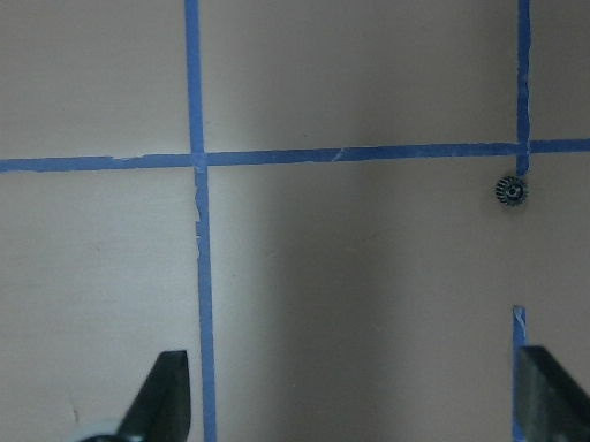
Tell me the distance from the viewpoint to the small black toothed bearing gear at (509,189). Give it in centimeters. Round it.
40

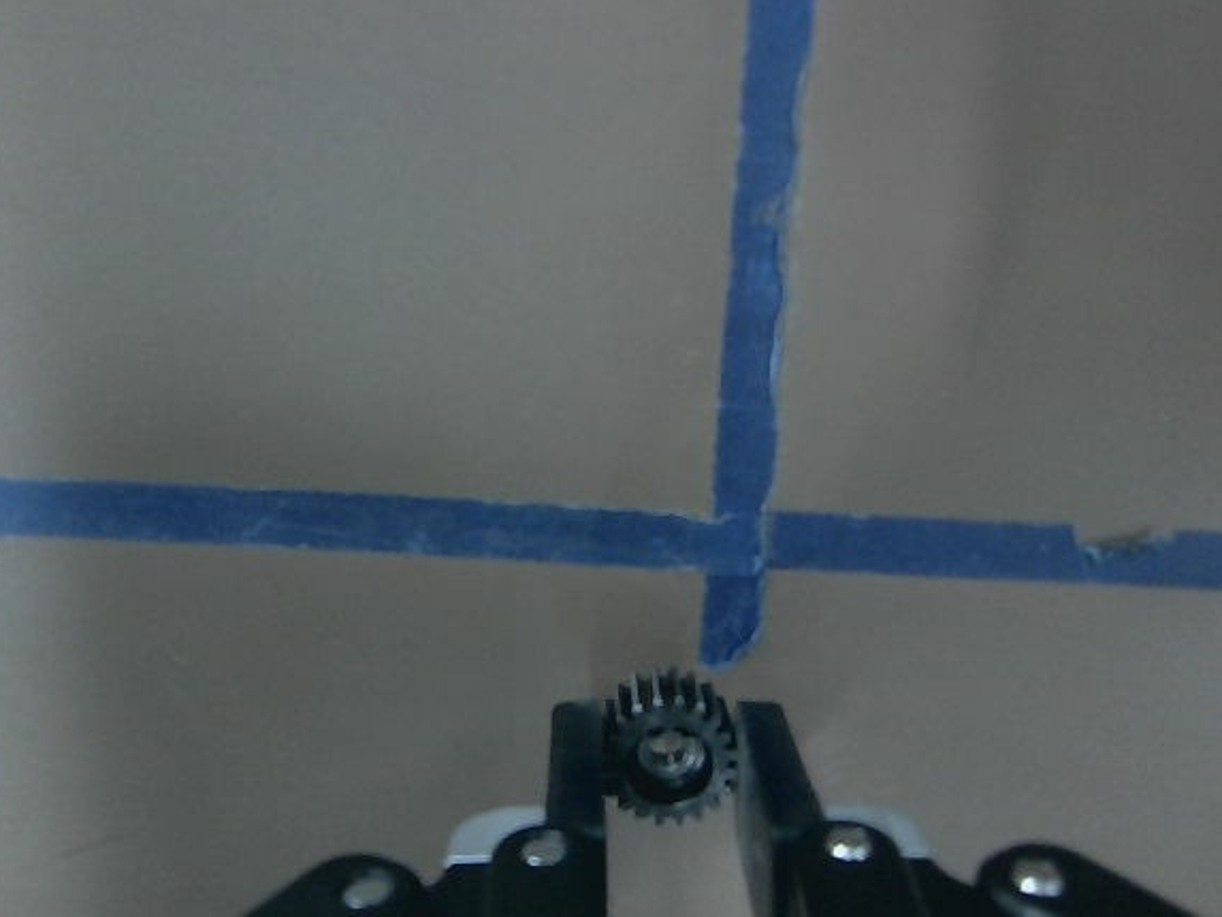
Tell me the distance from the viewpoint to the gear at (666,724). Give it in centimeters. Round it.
15

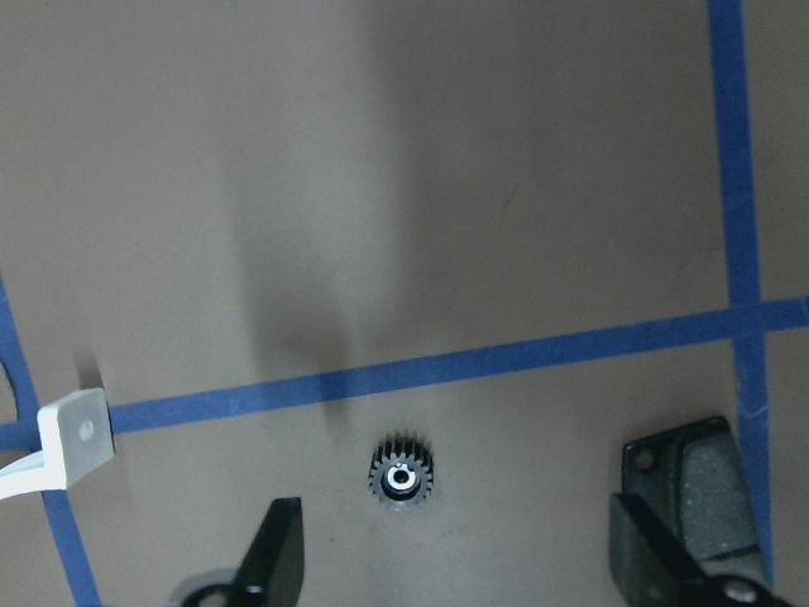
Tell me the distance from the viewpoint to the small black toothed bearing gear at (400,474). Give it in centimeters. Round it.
20

